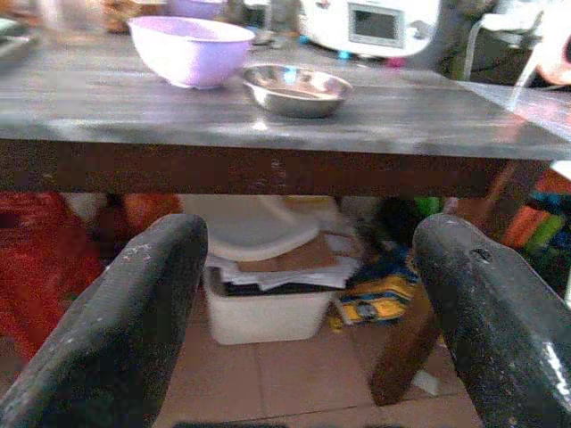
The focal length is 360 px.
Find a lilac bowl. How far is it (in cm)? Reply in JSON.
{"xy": [193, 53], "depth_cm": 38.5}
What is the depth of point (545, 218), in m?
0.92
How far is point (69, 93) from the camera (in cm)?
37.0
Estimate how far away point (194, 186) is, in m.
0.40
